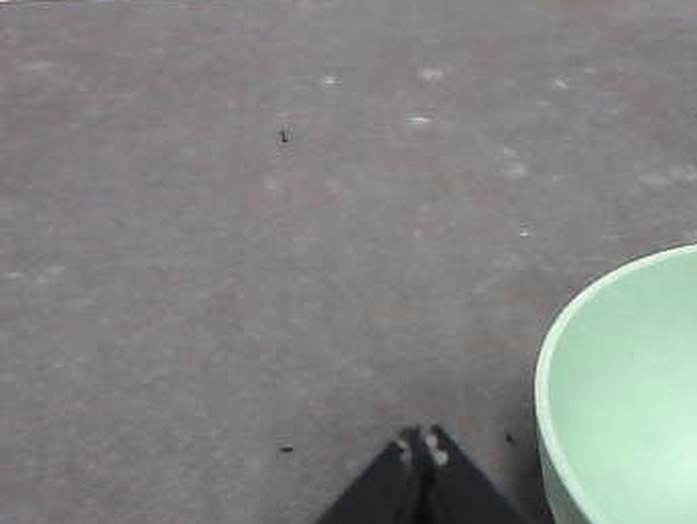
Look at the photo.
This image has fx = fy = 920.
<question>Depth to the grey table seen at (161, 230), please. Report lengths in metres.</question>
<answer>0.432m.</answer>
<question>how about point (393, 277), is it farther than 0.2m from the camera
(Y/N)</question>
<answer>Y.</answer>
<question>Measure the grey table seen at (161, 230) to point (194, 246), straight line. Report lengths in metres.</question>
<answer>0.023m.</answer>
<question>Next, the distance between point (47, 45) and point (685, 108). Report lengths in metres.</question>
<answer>0.433m.</answer>
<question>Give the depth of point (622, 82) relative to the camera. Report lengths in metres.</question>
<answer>0.572m.</answer>
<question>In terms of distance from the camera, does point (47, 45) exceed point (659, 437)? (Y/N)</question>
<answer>Y.</answer>
